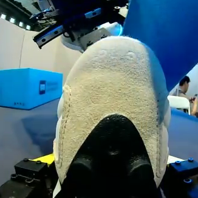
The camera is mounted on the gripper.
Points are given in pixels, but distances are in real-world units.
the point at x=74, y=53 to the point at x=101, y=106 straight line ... 275.2 cm
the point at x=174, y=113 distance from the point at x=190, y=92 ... 194.4 cm
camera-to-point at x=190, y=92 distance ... 189.9 cm
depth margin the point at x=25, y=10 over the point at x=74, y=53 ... 120.9 cm
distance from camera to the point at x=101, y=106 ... 7.7 cm
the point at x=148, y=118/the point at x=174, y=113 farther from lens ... the point at x=174, y=113
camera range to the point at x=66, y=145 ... 7.4 cm
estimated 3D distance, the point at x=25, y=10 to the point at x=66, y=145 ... 616.6 cm
